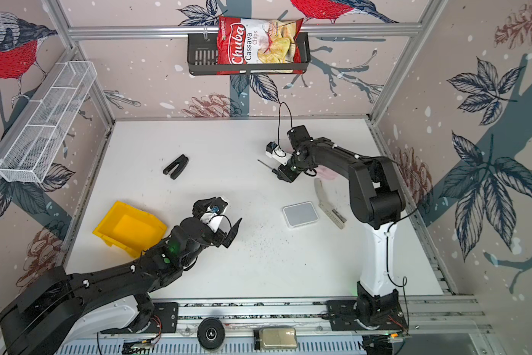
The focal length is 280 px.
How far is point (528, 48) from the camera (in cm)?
61.1
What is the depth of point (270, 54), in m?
0.897
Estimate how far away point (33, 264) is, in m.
0.795
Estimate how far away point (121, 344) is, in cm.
71.6
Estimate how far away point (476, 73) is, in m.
0.744
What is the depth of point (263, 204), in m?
0.969
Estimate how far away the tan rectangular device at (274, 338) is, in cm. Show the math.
Endpoints: (253, 339), (296, 336)
Physical size ≈ 10.7 cm
Size in the image = sqrt((296 - 253)^2 + (339 - 336)^2) = 43 px
Depth = focal length * physical size / size in the image = 280 * 10.7 / 43 = 69.7 cm
